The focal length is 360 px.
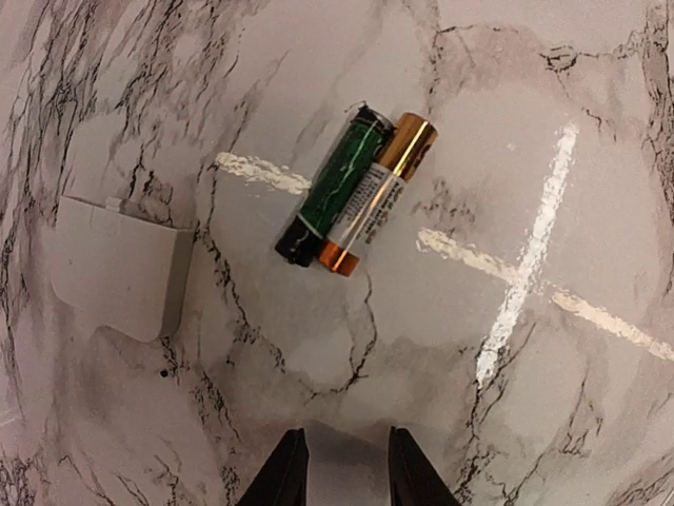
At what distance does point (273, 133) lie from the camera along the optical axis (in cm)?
9.3

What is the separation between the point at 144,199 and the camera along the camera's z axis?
0.099 meters

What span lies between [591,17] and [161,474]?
223 mm

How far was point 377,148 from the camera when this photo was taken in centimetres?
8.3

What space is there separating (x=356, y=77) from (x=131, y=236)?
0.255 feet

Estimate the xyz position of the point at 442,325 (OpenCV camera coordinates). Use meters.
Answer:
(0.026, 0.017, 0.091)

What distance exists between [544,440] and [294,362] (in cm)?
8.2

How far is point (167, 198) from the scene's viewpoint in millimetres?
98

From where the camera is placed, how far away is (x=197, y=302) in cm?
9.9

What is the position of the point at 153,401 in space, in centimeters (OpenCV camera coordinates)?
(-6.6, 4.9, 10.5)

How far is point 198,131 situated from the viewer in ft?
0.314

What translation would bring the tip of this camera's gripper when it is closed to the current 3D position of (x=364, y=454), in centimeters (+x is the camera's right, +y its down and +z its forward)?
(0.5, 0.6, 0.4)

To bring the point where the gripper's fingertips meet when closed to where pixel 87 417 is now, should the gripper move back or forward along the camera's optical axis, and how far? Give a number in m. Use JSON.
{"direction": "forward", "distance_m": 0.018}

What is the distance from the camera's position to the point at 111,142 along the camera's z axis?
10.0cm

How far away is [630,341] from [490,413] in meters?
0.051

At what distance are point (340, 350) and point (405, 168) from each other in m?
0.051

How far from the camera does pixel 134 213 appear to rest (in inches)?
3.94

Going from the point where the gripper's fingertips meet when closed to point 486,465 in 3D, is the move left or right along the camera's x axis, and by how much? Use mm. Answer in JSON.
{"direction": "right", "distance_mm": 43}

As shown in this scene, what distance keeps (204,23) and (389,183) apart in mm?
83

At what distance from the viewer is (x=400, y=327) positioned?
0.093 metres

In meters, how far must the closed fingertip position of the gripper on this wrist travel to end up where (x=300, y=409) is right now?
0.017

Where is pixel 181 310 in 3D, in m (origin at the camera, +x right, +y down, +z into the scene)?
(-0.049, 0.015, 0.100)
